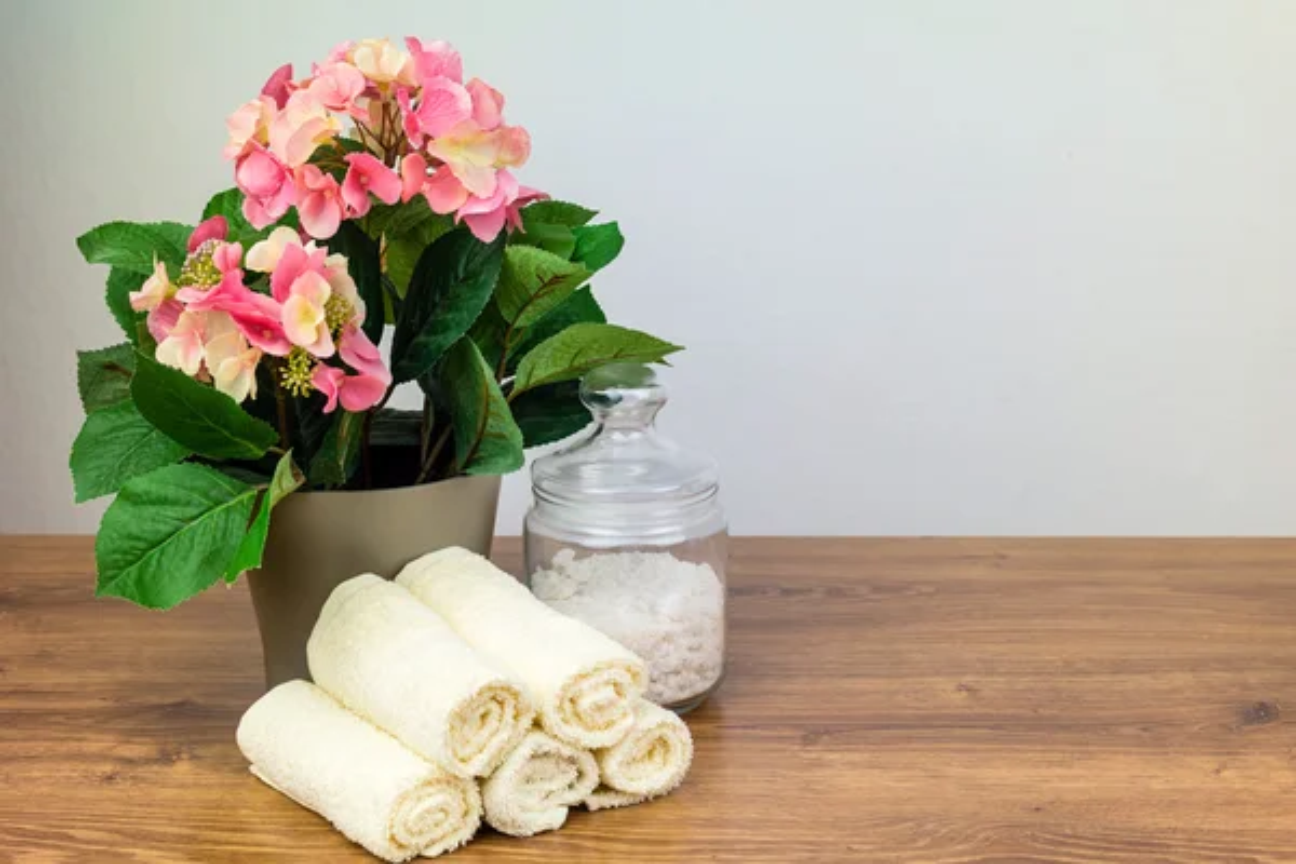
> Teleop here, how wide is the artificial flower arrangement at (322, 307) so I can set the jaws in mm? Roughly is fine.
277mm
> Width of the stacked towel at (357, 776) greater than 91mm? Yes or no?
No
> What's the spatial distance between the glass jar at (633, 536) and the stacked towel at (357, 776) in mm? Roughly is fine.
213mm
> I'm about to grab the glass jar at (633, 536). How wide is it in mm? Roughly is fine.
100mm
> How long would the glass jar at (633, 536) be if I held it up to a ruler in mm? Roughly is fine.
176mm
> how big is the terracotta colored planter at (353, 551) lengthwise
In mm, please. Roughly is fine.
136mm
